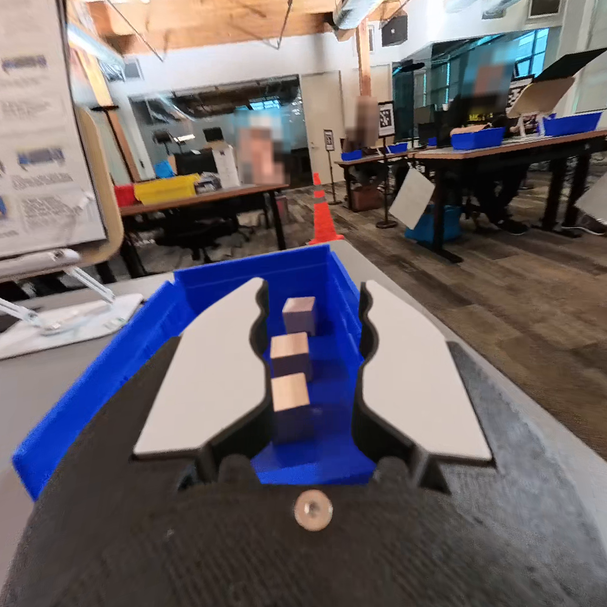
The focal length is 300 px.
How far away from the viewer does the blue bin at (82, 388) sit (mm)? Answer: Somewhere near 216 mm.
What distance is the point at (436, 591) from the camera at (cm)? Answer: Looks like 4.2 cm.
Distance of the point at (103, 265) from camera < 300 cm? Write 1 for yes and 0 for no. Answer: 1
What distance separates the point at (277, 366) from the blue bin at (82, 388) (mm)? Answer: Just about 157 mm.
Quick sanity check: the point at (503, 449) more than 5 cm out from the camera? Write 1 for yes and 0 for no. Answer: 1
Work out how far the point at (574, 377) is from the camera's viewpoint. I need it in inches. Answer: Roughly 44.7 in.
